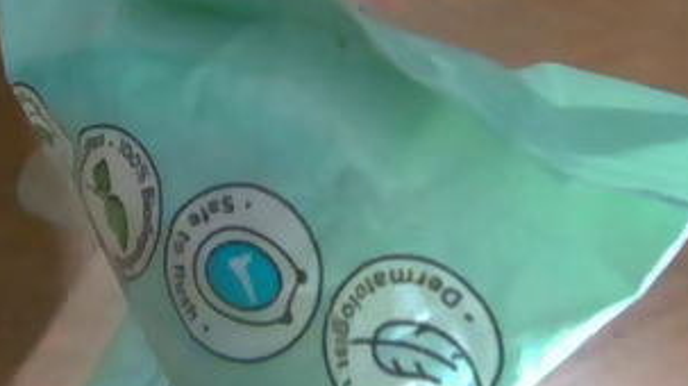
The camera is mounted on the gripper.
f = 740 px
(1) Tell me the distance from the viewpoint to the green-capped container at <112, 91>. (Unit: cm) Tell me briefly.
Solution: I can't tell, because I don't see any green-capped container.
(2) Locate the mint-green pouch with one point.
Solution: <309, 175>
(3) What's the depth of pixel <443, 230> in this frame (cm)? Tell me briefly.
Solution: Maybe 7 cm.
